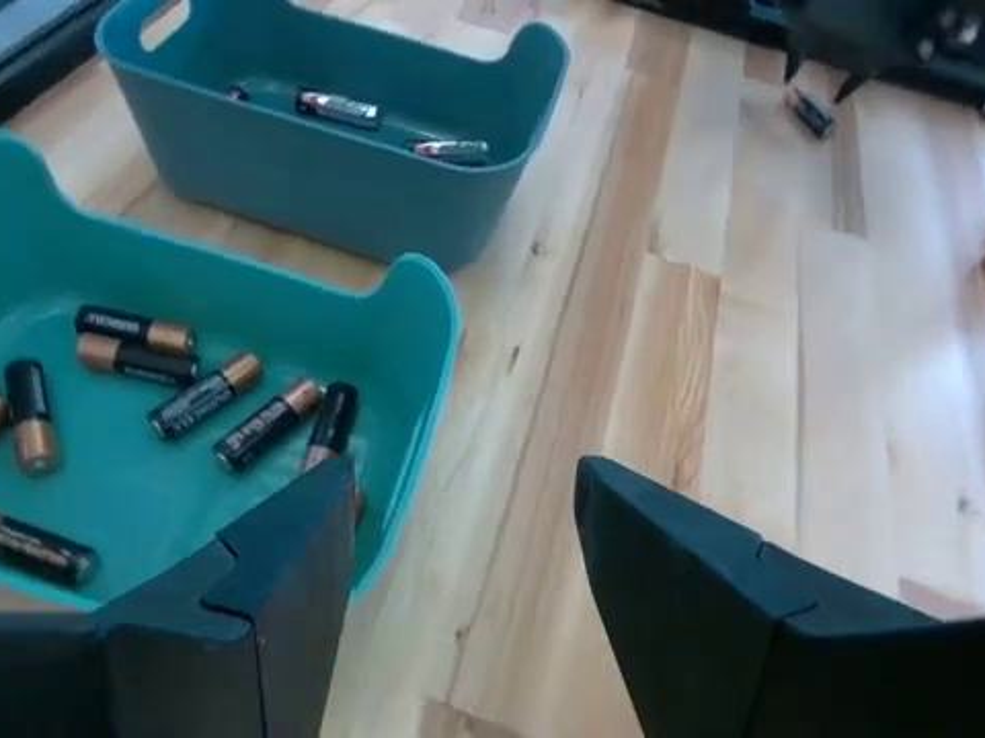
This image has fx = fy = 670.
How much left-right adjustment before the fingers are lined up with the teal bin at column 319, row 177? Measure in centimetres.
left by 5.2 cm
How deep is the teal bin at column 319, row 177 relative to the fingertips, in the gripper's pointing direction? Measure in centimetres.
21.4 cm
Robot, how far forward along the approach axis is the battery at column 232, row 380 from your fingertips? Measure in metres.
0.160 m
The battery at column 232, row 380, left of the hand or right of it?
left
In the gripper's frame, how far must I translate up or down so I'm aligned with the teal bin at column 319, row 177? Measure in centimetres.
up by 3.8 cm
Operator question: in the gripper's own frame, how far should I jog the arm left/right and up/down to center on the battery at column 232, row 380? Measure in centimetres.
left by 8.3 cm and down by 3.9 cm
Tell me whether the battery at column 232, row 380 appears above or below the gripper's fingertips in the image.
above
